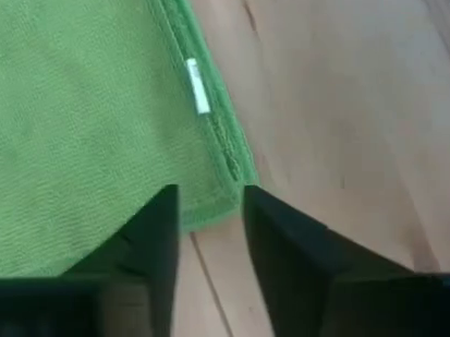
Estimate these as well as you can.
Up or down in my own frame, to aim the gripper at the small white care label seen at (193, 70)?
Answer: Shift up.
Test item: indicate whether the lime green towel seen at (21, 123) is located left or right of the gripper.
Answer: Looks like left.
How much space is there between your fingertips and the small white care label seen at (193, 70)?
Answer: approx 0.064 meters
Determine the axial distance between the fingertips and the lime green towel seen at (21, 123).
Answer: About 0.058 meters, forward only.
